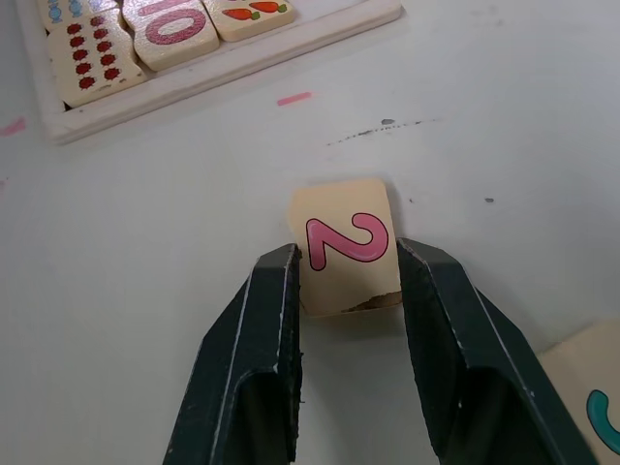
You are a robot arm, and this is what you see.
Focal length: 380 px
The distance from the camera to the surface at 604,423 is 8.2 centimetres.
The distance of the surface at 369,146 from the surface at 604,423 is about 8.9 centimetres.
The vector from the surface at 74,18 to the surface at 211,372 has a length of 14.3 centimetres.
